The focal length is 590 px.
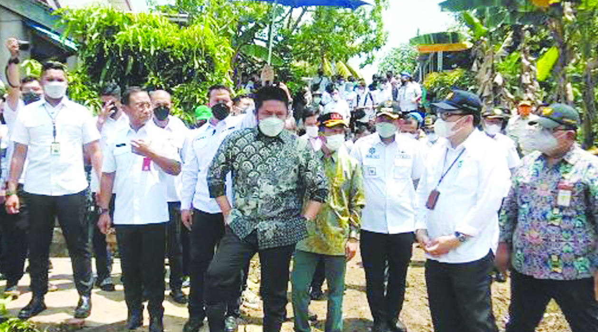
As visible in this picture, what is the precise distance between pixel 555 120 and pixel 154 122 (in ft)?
11.2

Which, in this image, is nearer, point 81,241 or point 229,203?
point 229,203

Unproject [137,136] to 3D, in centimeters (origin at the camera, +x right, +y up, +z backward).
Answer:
(-130, 24, -470)

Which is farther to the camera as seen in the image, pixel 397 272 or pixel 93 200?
pixel 93 200

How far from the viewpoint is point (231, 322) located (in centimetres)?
490

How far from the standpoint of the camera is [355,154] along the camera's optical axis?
5493 millimetres

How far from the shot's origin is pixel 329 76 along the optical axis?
24.6 metres

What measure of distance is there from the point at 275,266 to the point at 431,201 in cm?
115

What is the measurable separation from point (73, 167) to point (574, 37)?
9.89 metres

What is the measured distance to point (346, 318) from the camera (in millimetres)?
5752

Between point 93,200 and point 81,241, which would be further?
point 93,200

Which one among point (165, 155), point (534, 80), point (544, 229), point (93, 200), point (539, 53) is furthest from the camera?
point (539, 53)

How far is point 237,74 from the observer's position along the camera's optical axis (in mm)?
19379

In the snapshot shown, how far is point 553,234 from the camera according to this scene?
12.8 feet

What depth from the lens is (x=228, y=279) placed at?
13.2ft

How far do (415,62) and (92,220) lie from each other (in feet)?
114

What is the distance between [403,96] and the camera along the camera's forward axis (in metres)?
18.1

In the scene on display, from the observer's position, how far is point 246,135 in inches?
162

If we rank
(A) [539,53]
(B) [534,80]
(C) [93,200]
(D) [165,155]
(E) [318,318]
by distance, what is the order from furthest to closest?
(A) [539,53], (B) [534,80], (C) [93,200], (E) [318,318], (D) [165,155]

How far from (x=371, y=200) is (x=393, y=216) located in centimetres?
24

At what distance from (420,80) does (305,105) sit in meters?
27.5

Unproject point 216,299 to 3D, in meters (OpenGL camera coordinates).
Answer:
(-0.57, -0.92, -4.04)

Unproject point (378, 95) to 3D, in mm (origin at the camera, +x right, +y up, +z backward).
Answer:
(2447, 2195, -18458)
